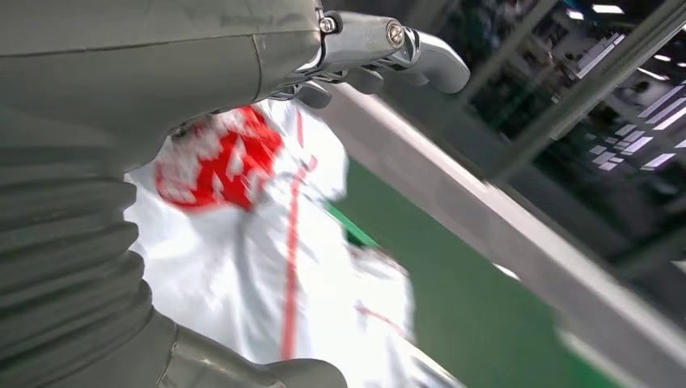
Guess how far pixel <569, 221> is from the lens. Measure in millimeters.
About 3160 mm

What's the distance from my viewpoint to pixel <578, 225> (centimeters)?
About 315.2 cm

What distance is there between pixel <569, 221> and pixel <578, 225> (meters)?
About 0.086 m

